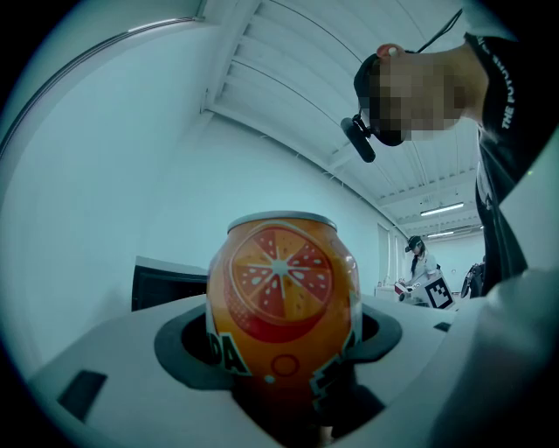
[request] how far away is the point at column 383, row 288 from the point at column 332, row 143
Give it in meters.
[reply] 2.98 meters
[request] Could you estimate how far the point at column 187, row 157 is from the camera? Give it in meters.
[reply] 1.10 meters
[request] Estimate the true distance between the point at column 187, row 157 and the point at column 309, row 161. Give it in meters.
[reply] 1.75 meters
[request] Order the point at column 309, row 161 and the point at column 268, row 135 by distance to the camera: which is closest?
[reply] the point at column 268, row 135
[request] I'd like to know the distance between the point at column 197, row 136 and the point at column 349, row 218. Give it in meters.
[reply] 2.66 meters
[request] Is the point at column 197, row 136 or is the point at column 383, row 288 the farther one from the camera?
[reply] the point at column 383, row 288
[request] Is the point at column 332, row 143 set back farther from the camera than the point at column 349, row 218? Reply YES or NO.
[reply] NO
